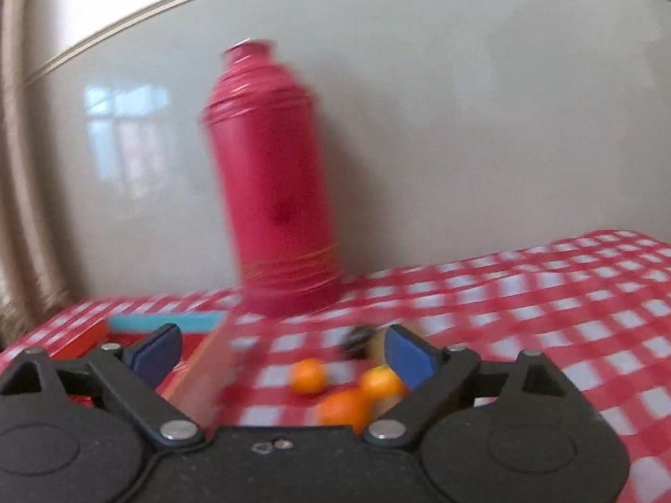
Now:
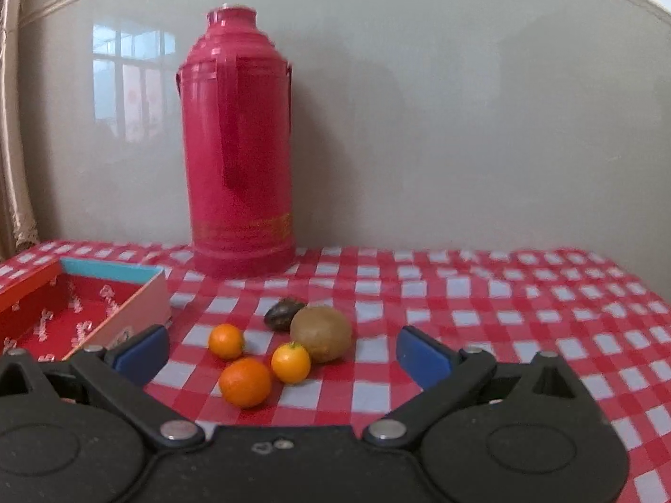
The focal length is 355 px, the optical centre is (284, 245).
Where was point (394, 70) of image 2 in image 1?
[410, 86]
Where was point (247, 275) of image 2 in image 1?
[305, 309]
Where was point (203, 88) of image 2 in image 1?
[232, 126]
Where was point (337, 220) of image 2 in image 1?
[378, 243]
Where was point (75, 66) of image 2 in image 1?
[87, 121]
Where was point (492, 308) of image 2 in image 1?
[547, 299]
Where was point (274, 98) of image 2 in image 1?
[306, 128]
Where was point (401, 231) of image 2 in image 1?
[442, 243]
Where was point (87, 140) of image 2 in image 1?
[110, 195]
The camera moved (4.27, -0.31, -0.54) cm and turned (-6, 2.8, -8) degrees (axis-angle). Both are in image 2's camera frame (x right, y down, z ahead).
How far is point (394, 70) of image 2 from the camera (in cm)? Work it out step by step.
Same point in image 1: (410, 86)
Lens distortion: too large to triangulate
Depth ~ 47.3 cm
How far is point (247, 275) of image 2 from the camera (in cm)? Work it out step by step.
Same point in image 1: (305, 309)
Lens distortion: small
With the camera's turn undone = (305, 309) rotated by (6, -2.8, 8) degrees = (281, 272)
Disparity in x = 281 - 247 = 34 px
Pixels from centre = 281 - 284 = -3 px
Depth = (focal length * move right - pixels from centre * move ahead) / disparity = (355 * 4.27 - (-3) * (-0.54)) / 34 = (1515.85 - 1.62) / 34 = 1514.23 / 34 = 44.5 cm
